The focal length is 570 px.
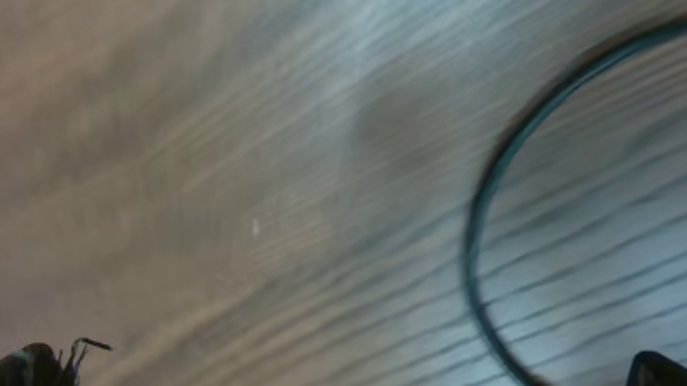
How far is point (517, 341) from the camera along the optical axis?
21.5cm

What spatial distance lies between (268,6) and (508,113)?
0.09 metres

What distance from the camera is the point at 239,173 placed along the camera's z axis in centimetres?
22.2

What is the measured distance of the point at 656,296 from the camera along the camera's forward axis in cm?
19.4

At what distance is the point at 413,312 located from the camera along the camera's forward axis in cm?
22.3

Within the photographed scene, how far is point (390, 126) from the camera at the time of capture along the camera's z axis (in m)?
0.20

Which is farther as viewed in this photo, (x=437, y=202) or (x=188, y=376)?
(x=188, y=376)

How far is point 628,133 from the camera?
17.8 centimetres

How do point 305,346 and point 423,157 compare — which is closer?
point 423,157

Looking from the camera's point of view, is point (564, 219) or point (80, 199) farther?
point (80, 199)

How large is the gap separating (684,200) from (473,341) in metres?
0.09

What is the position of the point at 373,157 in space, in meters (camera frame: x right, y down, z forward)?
(0.011, -0.013, 0.205)

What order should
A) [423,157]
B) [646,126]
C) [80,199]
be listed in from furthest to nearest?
1. [80,199]
2. [423,157]
3. [646,126]

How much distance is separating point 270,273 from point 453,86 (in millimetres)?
107

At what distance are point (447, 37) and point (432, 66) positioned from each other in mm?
11

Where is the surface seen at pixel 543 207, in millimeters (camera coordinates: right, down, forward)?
(69, 5, 194)

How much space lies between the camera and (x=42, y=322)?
283mm

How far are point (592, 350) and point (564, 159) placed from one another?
0.245 feet

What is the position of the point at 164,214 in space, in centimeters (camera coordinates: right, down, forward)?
(-7.5, 0.9, 23.9)

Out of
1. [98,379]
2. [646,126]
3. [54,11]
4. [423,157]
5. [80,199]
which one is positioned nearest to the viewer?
[646,126]

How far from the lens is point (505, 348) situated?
0.713 feet

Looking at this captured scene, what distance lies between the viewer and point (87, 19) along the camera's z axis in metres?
0.22

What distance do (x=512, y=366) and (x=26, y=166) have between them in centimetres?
22.2
